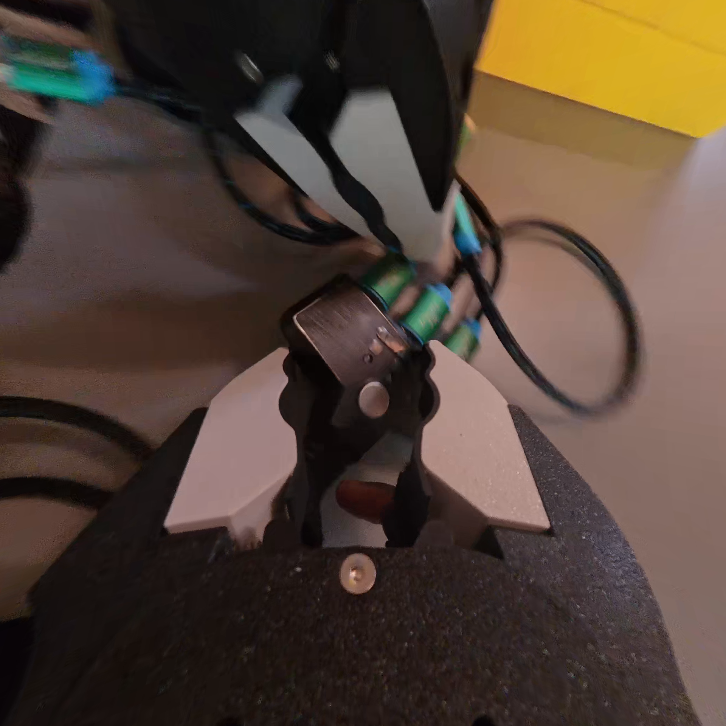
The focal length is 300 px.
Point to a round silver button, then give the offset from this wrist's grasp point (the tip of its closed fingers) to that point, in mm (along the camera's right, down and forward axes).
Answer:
[373, 399], offset (6, 23, -18)

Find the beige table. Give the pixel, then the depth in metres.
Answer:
(648, 452), 0.193 metres

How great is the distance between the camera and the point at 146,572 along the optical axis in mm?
53

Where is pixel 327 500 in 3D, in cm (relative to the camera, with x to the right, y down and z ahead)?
(-1.7, 6.6, 14.7)

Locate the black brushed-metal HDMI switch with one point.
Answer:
[345, 334]

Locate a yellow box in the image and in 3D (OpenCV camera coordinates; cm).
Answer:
[608, 59], at (16.5, -20.3, 20.4)

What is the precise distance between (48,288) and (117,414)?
2.56 inches

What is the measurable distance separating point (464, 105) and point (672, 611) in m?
0.276

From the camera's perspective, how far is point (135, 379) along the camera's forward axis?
0.453ft

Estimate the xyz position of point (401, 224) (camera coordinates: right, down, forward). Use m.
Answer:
(0.015, -0.054, 0.118)

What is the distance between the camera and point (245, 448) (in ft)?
0.251

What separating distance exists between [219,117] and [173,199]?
70mm

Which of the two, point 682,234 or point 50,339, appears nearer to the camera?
point 50,339

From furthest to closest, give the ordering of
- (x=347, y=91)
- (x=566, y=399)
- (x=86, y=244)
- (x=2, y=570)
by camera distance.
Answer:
(x=566, y=399)
(x=86, y=244)
(x=2, y=570)
(x=347, y=91)

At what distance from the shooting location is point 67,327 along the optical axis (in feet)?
0.444

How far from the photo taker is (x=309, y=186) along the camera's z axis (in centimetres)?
12.3

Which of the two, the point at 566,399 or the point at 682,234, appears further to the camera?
the point at 682,234

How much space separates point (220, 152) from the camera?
6.47 inches

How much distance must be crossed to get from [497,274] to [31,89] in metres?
0.230

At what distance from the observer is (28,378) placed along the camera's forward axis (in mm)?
129

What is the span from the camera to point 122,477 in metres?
0.131
